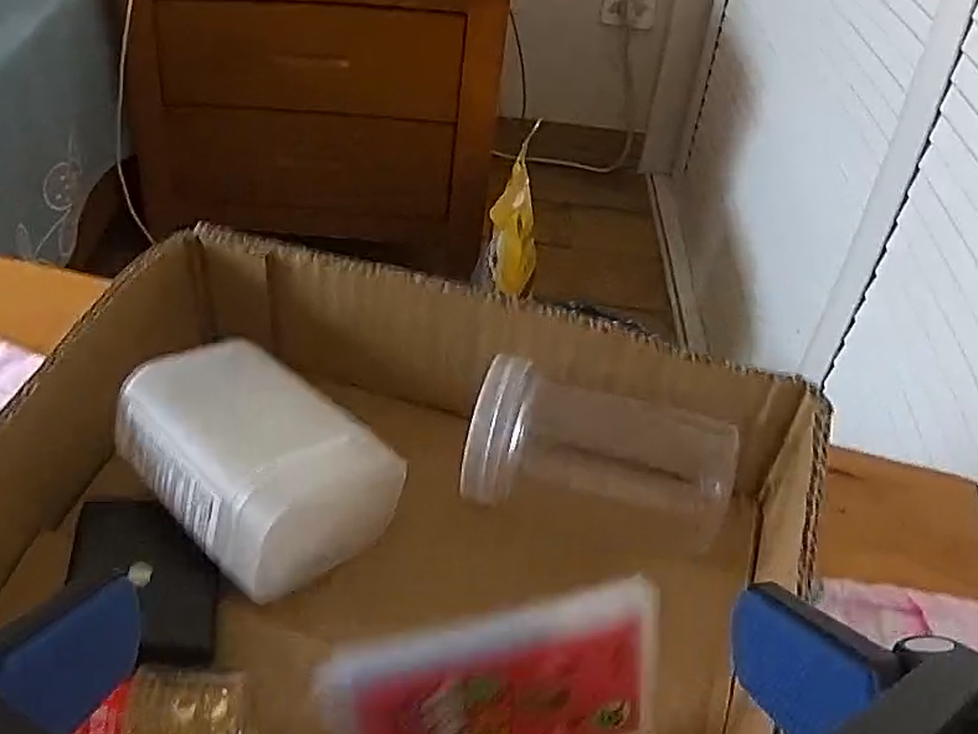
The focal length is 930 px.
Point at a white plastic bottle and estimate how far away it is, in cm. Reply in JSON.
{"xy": [260, 467], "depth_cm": 27.8}
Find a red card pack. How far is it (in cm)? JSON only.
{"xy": [499, 703], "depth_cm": 23.2}
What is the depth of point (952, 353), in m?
0.550
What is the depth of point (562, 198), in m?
1.500
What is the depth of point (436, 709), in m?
0.228
